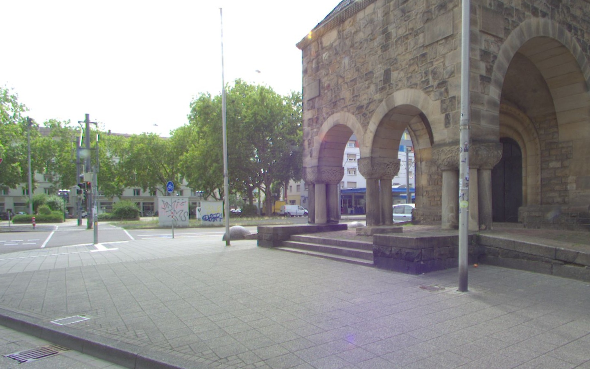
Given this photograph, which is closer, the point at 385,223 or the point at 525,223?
the point at 385,223

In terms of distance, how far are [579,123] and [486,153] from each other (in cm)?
512

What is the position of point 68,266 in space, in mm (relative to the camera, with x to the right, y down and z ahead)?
(-5482, 1952, 10255)

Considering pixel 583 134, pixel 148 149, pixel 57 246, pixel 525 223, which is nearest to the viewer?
pixel 583 134

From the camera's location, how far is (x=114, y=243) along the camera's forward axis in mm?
18910

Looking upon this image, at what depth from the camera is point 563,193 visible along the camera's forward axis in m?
11.3

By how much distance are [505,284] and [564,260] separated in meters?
1.17

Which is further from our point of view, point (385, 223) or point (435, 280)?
point (385, 223)

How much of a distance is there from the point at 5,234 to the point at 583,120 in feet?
92.6

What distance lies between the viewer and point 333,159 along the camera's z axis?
533 inches

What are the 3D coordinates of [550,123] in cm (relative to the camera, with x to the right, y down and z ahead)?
(777, -178, 1171)

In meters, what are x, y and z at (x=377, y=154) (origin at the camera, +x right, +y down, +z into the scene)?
(2.30, -0.79, 11.00)

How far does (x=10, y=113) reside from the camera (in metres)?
77.3

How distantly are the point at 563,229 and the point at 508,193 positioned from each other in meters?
2.92

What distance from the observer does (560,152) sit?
449 inches

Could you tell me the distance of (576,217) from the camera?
35.4ft

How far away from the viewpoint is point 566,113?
11.2 metres

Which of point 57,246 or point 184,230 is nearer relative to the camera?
point 57,246

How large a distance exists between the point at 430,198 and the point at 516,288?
10.3 meters

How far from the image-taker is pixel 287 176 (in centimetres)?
6770

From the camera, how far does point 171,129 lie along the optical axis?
81.4 m

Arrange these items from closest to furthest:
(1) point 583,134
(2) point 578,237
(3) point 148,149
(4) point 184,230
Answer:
(2) point 578,237 → (1) point 583,134 → (4) point 184,230 → (3) point 148,149

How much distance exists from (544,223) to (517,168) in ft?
8.63
